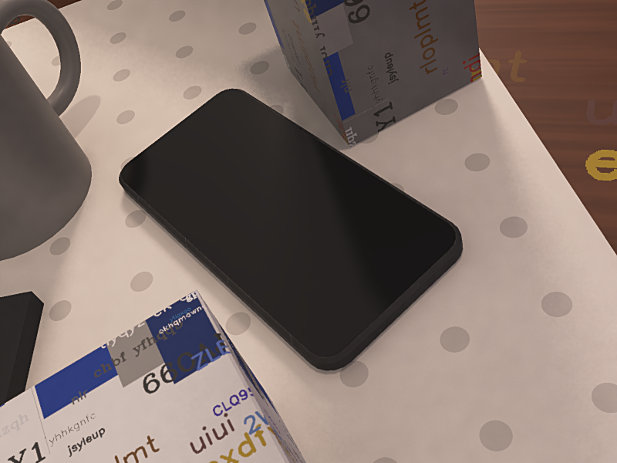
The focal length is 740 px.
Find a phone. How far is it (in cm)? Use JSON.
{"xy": [291, 225], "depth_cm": 29.5}
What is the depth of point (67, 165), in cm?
33.7
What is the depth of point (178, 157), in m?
0.338
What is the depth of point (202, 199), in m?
0.317
